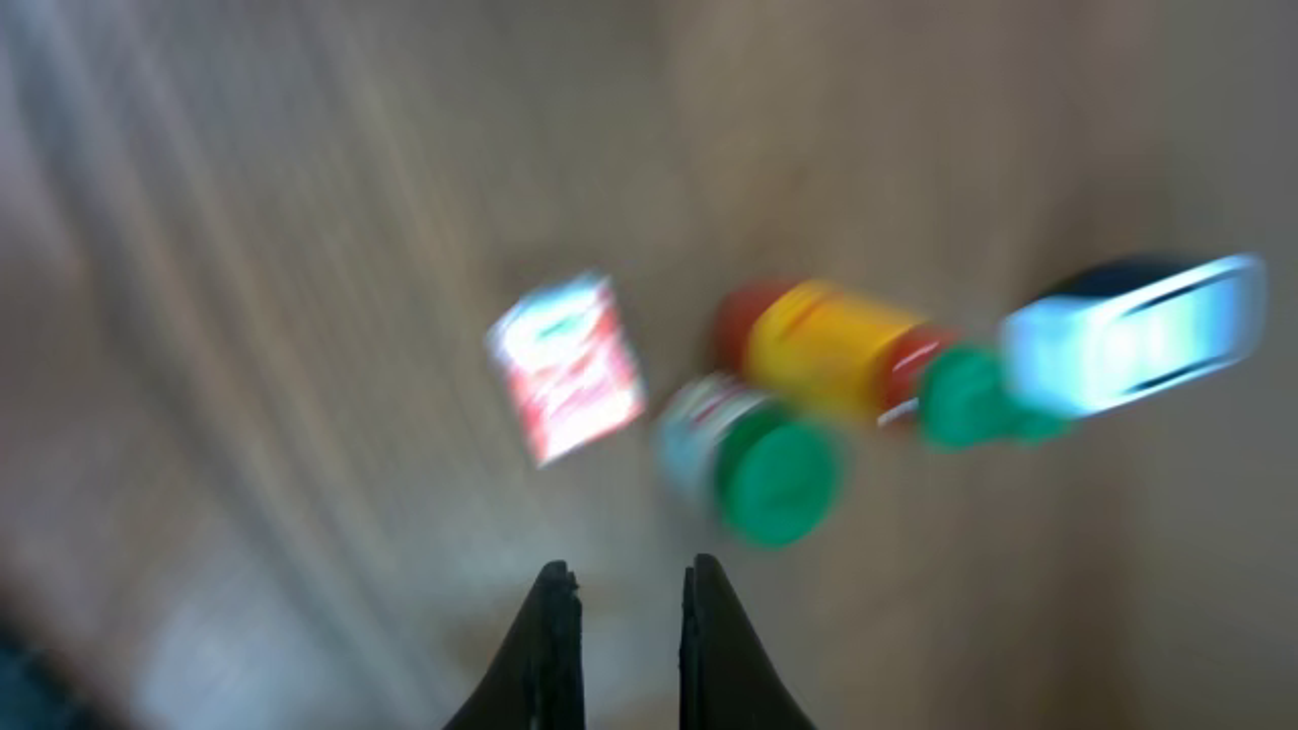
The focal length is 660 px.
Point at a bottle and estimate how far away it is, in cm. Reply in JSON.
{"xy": [751, 457], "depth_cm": 30.2}
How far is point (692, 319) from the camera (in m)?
0.37
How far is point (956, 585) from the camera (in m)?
0.55
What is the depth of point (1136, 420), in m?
0.62
